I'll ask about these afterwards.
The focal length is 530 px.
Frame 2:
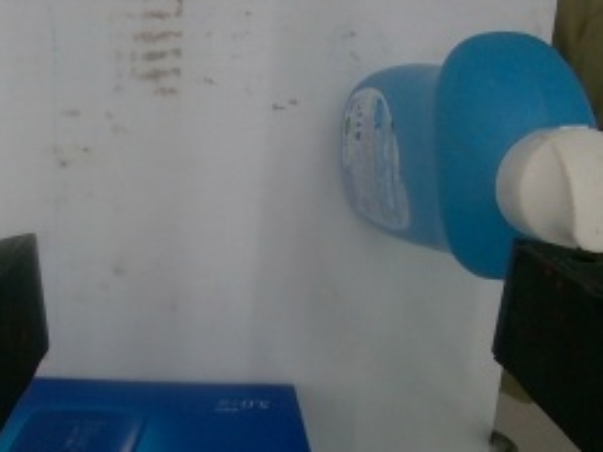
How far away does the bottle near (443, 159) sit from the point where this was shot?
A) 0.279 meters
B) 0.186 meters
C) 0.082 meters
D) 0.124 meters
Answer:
B
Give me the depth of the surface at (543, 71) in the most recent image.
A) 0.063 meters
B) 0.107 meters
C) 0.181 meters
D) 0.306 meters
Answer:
C
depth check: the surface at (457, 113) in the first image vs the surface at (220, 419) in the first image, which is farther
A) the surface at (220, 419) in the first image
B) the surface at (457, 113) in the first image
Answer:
A
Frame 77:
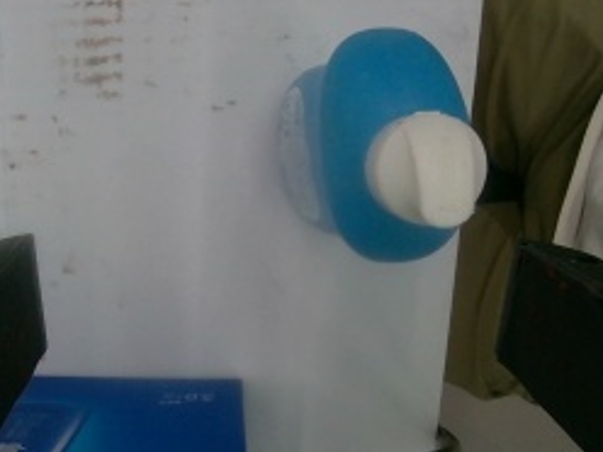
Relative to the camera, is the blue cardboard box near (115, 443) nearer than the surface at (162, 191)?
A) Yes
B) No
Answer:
A
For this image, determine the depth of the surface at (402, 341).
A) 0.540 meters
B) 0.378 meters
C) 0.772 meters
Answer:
B
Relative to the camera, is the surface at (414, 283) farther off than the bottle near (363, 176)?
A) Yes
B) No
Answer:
A
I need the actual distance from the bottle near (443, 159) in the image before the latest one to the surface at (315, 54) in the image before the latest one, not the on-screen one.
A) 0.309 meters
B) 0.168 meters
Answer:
B
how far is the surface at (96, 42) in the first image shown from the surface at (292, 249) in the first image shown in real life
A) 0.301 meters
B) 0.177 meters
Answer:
B
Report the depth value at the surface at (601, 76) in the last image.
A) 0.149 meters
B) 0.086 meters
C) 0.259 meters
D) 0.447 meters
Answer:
D
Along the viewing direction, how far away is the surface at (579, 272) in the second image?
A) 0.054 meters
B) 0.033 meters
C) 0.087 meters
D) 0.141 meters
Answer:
C
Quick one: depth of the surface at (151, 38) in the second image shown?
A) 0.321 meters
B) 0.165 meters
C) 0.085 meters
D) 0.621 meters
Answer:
A
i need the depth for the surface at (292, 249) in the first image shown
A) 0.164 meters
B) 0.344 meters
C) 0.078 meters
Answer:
B
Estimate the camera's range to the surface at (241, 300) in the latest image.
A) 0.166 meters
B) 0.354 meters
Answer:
B
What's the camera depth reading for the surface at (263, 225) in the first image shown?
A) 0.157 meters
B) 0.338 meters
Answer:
B
